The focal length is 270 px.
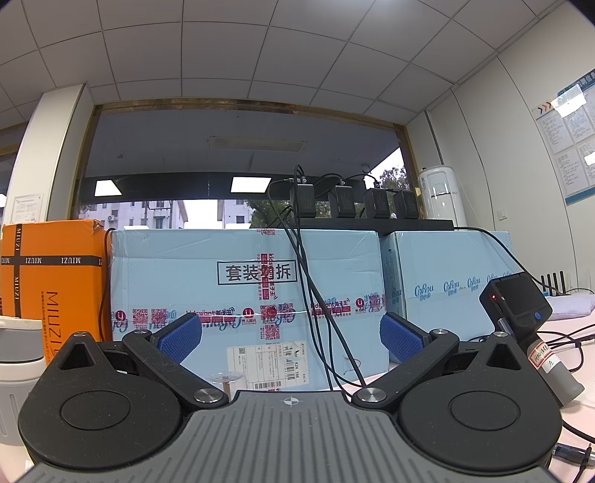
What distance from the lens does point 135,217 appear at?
3.458m

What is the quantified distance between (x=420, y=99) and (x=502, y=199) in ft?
4.494

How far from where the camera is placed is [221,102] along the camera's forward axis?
2.371 m

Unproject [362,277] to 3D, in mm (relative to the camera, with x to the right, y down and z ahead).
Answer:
(137, 54, 505)

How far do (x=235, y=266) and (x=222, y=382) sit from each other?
0.666ft

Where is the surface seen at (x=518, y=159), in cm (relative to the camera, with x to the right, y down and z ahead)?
(184.8, -71.9, 157.6)

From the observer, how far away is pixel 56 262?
31.3cm

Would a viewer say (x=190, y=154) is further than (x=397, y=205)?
Yes

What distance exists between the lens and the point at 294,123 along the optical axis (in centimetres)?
288.8

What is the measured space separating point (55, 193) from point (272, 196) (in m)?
3.072

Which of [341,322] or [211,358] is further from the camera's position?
[341,322]

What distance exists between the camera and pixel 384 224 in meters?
0.564

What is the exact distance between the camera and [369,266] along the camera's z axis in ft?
1.691

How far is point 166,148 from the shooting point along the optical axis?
3062 millimetres

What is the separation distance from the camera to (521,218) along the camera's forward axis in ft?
5.346

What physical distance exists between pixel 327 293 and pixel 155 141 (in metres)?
3.210

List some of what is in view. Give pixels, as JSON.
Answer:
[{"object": "small clear glass", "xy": [225, 381]}]

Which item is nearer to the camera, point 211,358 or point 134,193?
point 211,358
